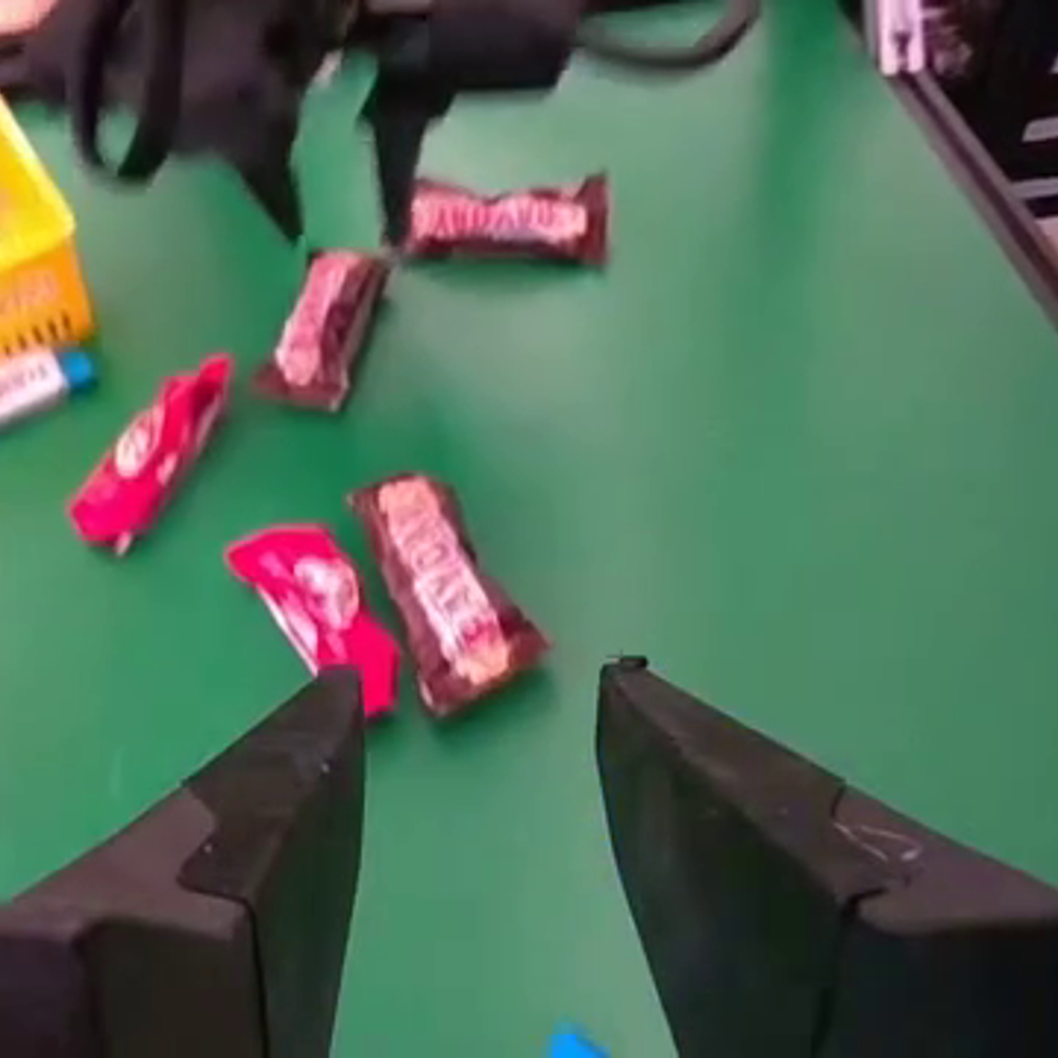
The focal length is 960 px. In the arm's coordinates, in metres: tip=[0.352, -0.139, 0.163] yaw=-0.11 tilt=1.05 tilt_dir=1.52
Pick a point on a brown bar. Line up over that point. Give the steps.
Brown bar: at (448, 592)
Spot straight below the gripper: (510, 1043)
Offset right in the image ≈ -0.009 m
Offset up in the image ≈ 0.122 m
Image right, in the arm's axes = (cos(yaw), sin(yaw)) = (cos(-0.11), sin(-0.11)) = (0.994, -0.110)
Image up, in the arm's axes = (-sin(yaw), cos(yaw)) = (0.110, 0.994)
Move = offset right * image right + offset up * image up = -0.009 * (0.994, -0.110) + 0.122 * (0.110, 0.994) = (0.004, 0.122) m
Goal = tip + move = (0.352, -0.139) + (0.004, 0.122) = (0.356, -0.017) m
Length of the move = sqrt(0.004^2 + 0.122^2) = 0.122 m
Lined up before the move (within 0.02 m)? 0.122 >= 0.02, so no
